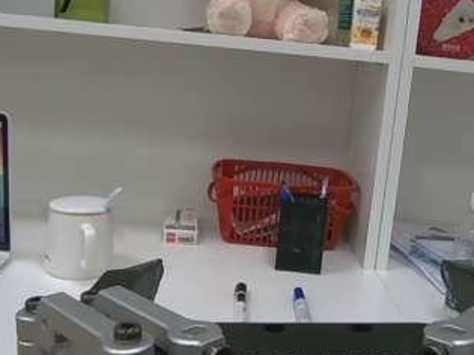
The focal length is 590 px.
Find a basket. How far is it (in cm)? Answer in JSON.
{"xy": [252, 202], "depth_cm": 97.8}
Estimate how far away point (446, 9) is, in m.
1.052
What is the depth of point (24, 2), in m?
1.061
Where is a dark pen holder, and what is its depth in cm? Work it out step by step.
Pixel: (301, 230)
Endpoints: (279, 230), (325, 235)
Size in pixels = √((325 − 279)² + (235 − 230)²) = 46 px
True size ≈ 7.1 cm
Depth = focal length × true size / size in pixels = 590 × 7.1 / 46 = 91.1 cm
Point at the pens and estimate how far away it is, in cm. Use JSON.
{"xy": [301, 304], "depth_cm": 77.1}
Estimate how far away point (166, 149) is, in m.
1.133
